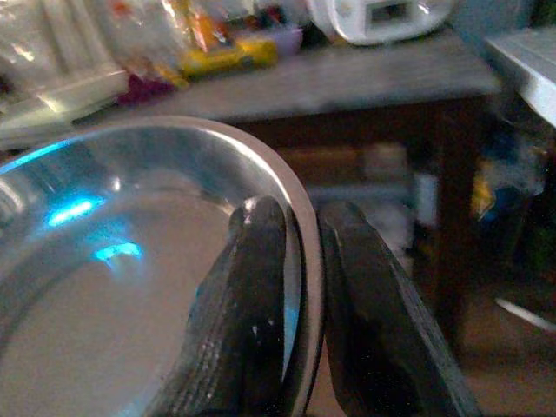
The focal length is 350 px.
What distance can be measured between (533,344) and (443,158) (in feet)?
2.15

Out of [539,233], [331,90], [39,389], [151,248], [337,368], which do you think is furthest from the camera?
[539,233]

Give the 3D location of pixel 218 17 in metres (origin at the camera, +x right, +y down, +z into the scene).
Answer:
(-0.178, -0.557, 1.041)

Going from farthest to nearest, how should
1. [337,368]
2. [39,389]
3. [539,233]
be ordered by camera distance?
[539,233], [39,389], [337,368]

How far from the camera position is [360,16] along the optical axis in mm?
812

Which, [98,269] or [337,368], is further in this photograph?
[98,269]

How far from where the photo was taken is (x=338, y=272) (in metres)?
0.07

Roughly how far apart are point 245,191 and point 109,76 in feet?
3.07

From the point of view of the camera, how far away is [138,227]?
16.2cm

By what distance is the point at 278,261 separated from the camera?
0.227 ft

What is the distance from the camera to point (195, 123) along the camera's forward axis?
5.77 inches

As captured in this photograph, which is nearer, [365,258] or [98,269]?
[365,258]

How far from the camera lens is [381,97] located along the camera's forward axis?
50.6 cm

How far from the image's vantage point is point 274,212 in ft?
0.28

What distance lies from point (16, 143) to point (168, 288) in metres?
0.87

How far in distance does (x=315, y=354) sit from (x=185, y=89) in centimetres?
85.0

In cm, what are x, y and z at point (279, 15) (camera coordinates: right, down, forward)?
(0.3, -58.3, 107.5)

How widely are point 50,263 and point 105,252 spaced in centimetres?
2.6

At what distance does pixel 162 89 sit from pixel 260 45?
0.859 ft

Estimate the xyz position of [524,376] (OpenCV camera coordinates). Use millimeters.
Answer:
(579, 402, 832)

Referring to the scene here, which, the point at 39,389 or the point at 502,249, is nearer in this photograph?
the point at 39,389

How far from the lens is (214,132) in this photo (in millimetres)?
139

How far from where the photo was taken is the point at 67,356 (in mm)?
126
